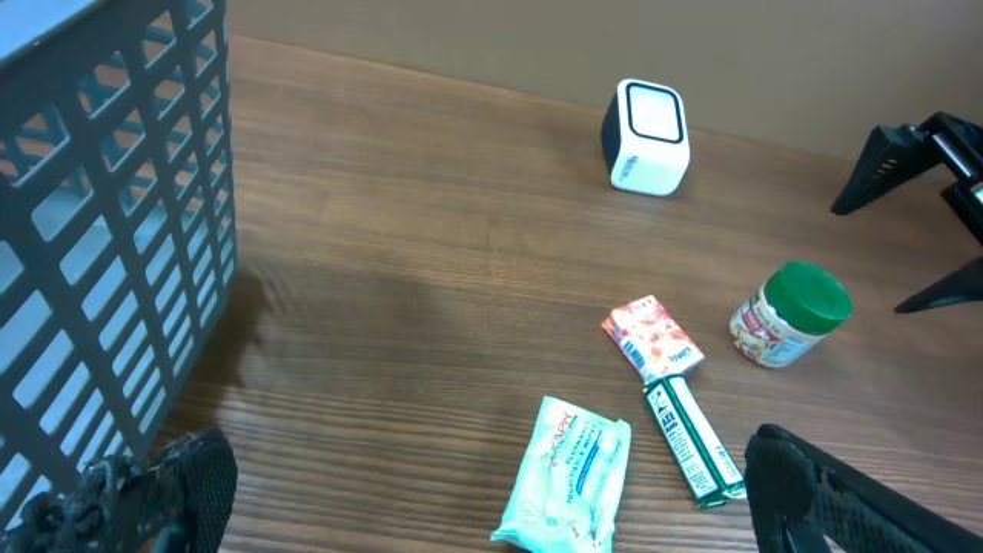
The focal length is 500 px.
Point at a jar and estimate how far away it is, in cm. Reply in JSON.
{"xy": [800, 304], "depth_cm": 41.3}
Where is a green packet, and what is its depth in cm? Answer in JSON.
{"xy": [711, 473], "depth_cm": 35.6}
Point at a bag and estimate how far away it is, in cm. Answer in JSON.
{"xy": [558, 519], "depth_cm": 30.7}
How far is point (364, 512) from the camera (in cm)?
31.5
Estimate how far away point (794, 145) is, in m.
0.785
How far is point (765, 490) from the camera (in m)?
0.086
